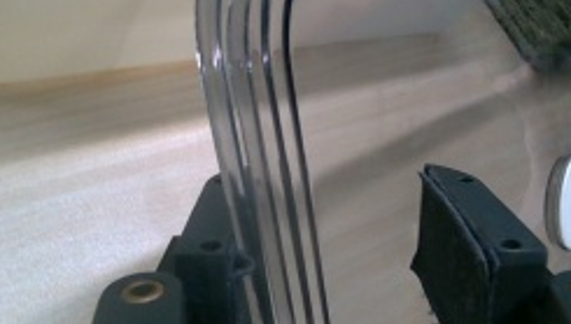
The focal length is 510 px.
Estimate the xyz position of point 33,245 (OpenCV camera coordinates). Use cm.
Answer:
(-7.0, 2.3, 13.9)

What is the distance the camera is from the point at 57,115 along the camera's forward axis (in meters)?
0.161

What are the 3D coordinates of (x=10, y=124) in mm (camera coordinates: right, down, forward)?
(-82, -11, 152)

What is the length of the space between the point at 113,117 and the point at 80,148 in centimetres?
1.6

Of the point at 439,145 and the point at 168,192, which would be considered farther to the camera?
the point at 439,145

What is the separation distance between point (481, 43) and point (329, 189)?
0.190 metres

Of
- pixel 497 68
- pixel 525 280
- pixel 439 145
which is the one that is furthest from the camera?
pixel 497 68

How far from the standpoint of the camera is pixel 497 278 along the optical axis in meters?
0.071

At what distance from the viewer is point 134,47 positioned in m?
0.170

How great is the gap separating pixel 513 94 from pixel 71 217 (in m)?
0.275

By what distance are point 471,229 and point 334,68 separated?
0.547ft

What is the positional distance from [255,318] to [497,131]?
0.248 metres

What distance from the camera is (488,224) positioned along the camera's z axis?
79 mm

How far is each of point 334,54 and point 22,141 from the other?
14.2 cm

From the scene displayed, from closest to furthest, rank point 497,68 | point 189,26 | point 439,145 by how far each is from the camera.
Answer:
point 189,26, point 439,145, point 497,68

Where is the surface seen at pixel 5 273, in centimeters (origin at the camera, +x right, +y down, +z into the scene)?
(-7.4, 3.0, 13.3)

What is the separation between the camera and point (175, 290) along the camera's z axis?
0.229 feet

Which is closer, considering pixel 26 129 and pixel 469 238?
pixel 469 238

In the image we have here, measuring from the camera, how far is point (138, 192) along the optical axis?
0.163 m

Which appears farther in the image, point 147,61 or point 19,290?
point 147,61

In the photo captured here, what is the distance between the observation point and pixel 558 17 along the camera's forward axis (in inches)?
13.22

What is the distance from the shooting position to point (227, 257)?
0.243ft

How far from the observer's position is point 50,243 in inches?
5.58
